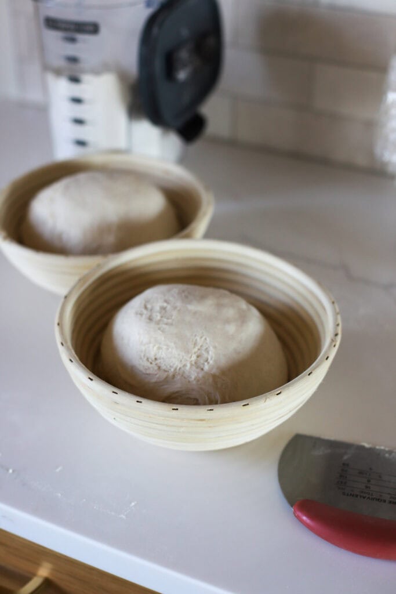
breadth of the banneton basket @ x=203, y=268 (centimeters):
23
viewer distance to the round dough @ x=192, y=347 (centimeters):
78
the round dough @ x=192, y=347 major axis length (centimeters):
14
